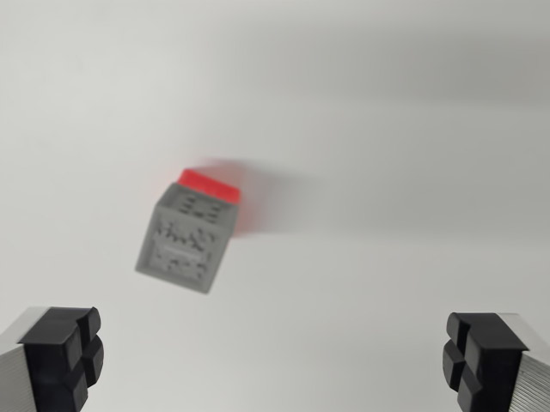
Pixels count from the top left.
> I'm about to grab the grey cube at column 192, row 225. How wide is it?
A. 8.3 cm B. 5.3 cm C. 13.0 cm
B.
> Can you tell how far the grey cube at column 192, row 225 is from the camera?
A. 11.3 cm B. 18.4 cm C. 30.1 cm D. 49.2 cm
C.
